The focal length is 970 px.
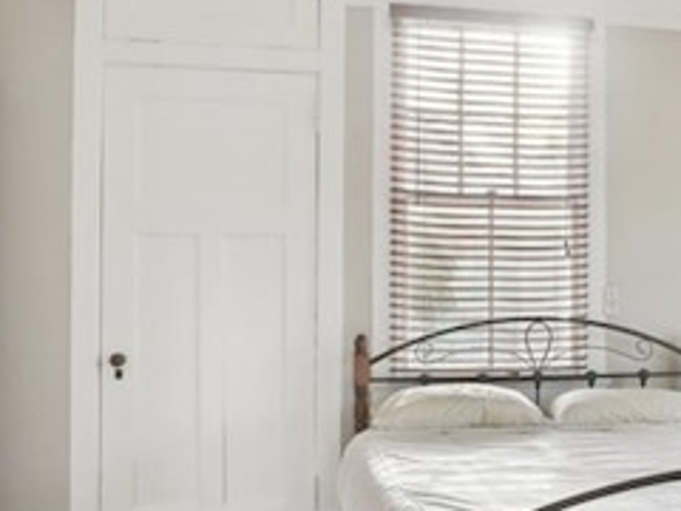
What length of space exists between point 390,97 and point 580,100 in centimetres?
90

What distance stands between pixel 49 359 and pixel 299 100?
1.52 m

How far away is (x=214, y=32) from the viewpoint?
4.52m

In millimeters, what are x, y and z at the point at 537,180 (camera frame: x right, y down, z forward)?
(933, -358, 4524)

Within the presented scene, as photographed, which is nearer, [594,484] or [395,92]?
[594,484]

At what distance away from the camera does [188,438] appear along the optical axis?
175 inches

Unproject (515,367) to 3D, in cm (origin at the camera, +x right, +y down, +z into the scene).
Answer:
(82, 52, 448)

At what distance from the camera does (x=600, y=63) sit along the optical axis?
4543 mm

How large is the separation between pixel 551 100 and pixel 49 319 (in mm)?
2401

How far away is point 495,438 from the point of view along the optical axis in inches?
146

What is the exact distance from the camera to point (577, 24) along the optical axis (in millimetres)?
4547

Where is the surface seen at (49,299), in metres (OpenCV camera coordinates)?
(-1.17, 0.19, 4.44)

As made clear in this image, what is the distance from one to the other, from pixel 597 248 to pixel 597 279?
0.15 meters

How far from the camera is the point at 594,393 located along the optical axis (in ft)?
13.2

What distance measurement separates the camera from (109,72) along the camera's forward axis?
4497 millimetres

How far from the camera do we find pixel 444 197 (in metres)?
4.51

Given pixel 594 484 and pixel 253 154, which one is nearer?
pixel 594 484

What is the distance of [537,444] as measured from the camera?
3.55 meters

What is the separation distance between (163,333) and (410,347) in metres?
1.06

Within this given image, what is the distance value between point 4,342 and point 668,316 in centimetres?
293
